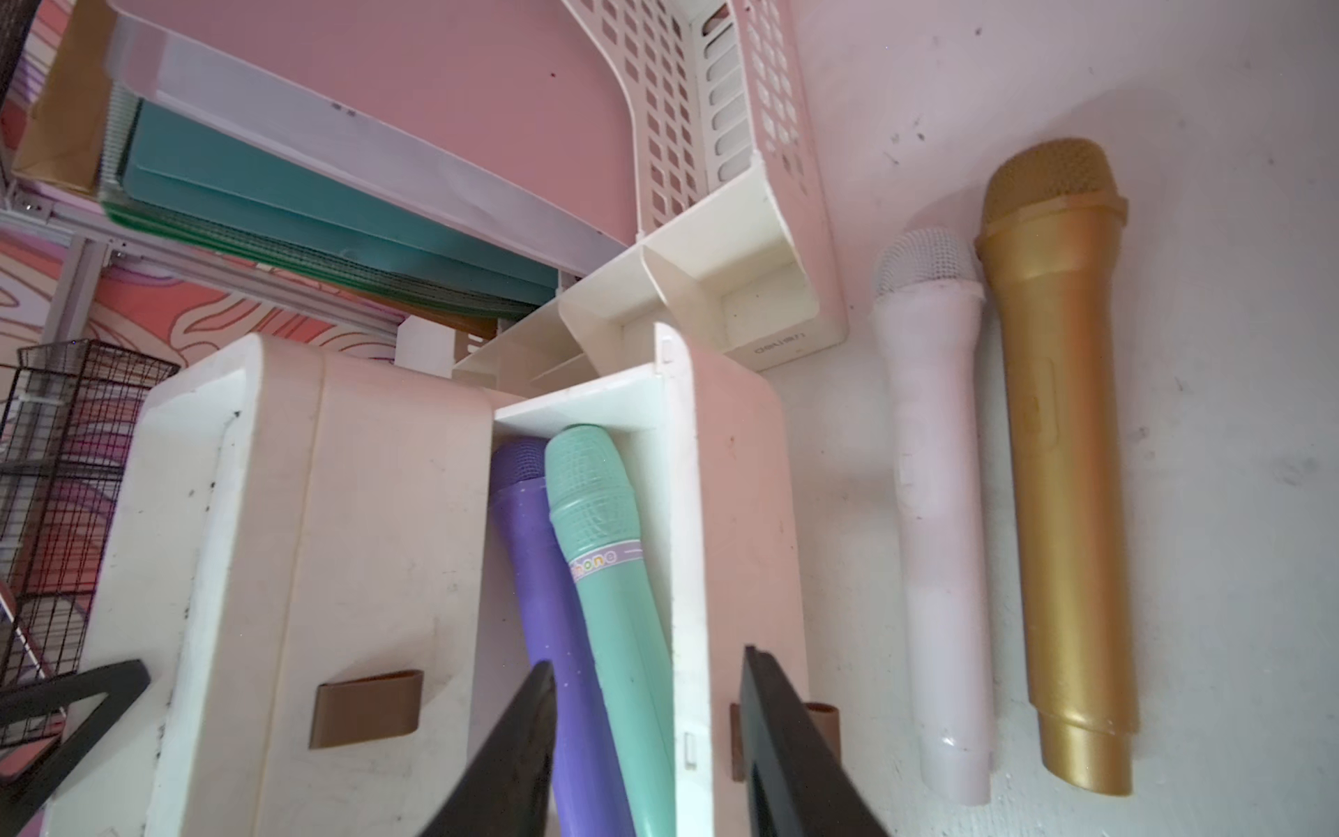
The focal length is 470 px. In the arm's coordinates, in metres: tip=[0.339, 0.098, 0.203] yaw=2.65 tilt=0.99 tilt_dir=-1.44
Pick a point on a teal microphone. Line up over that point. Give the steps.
Teal microphone: pixel (593, 503)
Spot straight below the gripper: (910, 615)
Gap right in the image ~ -0.106 m
Gap up in the image ~ 0.048 m
Image right, in the arm's axes = (cos(yaw), sin(yaw)) = (cos(2.65), sin(2.65)) = (-0.882, 0.472)
Image up, in the arm's axes = (-sin(yaw), cos(yaw)) = (-0.472, -0.882)
Move = gap right * image right + gap up * image up = -0.106 * (-0.882, 0.472) + 0.048 * (-0.472, -0.882) = (0.071, -0.092) m
Goal = tip + move = (0.339, 0.098) + (0.071, -0.092) = (0.410, 0.006) m
Distance to move = sqrt(0.071**2 + (-0.092)**2) = 0.116 m
Lined up before the move (within 0.02 m)? 0.116 >= 0.02, so no
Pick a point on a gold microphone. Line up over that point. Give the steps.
Gold microphone: pixel (1053, 219)
Spot straight below the gripper: (910, 615)
Gap right in the image ~ 0.084 m
Gap up in the image ~ 0.149 m
Image right, in the arm's axes = (cos(yaw), sin(yaw)) = (cos(2.65), sin(2.65)) = (-0.882, 0.472)
Image up, in the arm's axes = (-sin(yaw), cos(yaw)) = (-0.472, -0.882)
Move = gap right * image right + gap up * image up = 0.084 * (-0.882, 0.472) + 0.149 * (-0.472, -0.882) = (-0.144, -0.092) m
Goal = tip + move = (0.339, 0.098) + (-0.144, -0.092) = (0.195, 0.006) m
Distance to move = sqrt((-0.144)**2 + (-0.092)**2) = 0.171 m
Lined up before the move (within 0.02 m)? 0.171 >= 0.02, so no
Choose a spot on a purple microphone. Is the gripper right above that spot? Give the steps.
Purple microphone: pixel (583, 800)
Spot straight below the gripper: (910, 615)
Gap right in the image ~ -0.119 m
Gap up in the image ~ -0.074 m
Image right, in the arm's axes = (cos(yaw), sin(yaw)) = (cos(2.65), sin(2.65)) = (-0.882, 0.472)
Image up, in the arm's axes = (-sin(yaw), cos(yaw)) = (-0.472, -0.882)
Move = gap right * image right + gap up * image up = -0.119 * (-0.882, 0.472) + (-0.074) * (-0.472, -0.882) = (0.140, 0.009) m
Goal = tip + move = (0.339, 0.098) + (0.140, 0.009) = (0.479, 0.107) m
Distance to move = sqrt(0.140**2 + 0.009**2) = 0.140 m
Lined up (within 0.02 m)? 0.140 >= 0.02, so no
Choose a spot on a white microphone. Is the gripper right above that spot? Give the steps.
White microphone: pixel (927, 283)
Spot straight below the gripper: (910, 615)
Gap right in the image ~ 0.038 m
Gap up in the image ~ 0.139 m
Image right, in the arm's axes = (cos(yaw), sin(yaw)) = (cos(2.65), sin(2.65)) = (-0.882, 0.472)
Image up, in the arm's axes = (-sin(yaw), cos(yaw)) = (-0.472, -0.882)
Move = gap right * image right + gap up * image up = 0.038 * (-0.882, 0.472) + 0.139 * (-0.472, -0.882) = (-0.099, -0.105) m
Goal = tip + move = (0.339, 0.098) + (-0.099, -0.105) = (0.240, -0.007) m
Distance to move = sqrt((-0.099)**2 + (-0.105)**2) = 0.144 m
Lined up (within 0.02 m)? 0.144 >= 0.02, so no
